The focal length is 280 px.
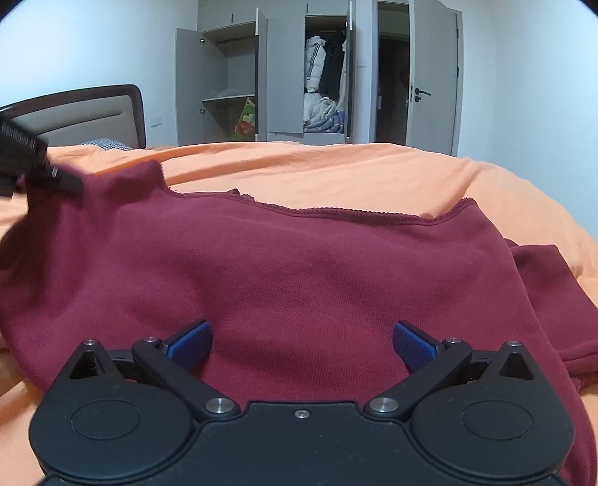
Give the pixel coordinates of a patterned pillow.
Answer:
[106, 144]

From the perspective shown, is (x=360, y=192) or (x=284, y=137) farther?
(x=284, y=137)

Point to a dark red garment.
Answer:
[292,269]

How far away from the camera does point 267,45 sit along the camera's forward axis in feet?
7.564

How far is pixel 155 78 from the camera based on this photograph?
208.4cm

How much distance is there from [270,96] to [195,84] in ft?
3.147

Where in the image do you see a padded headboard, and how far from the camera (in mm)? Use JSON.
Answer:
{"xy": [86, 116], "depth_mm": 1314}

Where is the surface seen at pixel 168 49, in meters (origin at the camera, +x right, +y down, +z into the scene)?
(-1.381, -2.168, 2.078)

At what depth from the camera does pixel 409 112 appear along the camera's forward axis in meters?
1.867

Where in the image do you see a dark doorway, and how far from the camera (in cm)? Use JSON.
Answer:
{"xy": [392, 75], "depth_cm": 363.4}

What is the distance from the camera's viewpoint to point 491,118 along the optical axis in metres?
2.104

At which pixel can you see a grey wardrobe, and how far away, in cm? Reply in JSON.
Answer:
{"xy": [283, 75], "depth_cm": 244.6}

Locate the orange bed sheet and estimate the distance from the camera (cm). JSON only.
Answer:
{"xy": [336, 172], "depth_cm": 47.0}

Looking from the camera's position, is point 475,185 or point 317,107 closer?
point 475,185

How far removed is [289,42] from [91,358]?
10.225 feet

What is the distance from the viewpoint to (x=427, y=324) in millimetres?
121

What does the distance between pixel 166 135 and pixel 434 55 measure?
2.694 m

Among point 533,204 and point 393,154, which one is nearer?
point 533,204

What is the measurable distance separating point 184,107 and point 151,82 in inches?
22.53

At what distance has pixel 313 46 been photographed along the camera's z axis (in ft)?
7.805

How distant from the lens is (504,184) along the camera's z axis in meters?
0.438

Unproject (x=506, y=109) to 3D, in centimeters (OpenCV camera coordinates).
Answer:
(190.6, -135.7, 177.4)

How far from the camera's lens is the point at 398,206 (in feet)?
1.081
